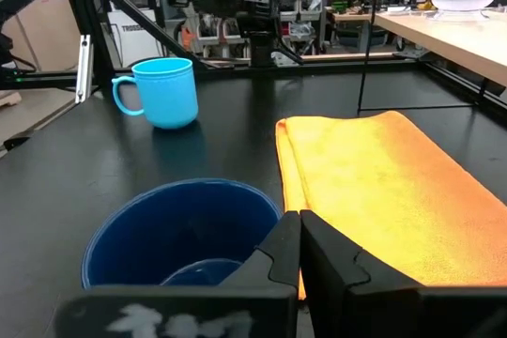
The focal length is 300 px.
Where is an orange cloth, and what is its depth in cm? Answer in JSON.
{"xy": [370, 174], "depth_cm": 34.8}
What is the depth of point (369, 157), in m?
0.378
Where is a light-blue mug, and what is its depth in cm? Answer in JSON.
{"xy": [163, 79], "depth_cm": 42.7}
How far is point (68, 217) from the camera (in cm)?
31.7
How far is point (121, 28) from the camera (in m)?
3.144
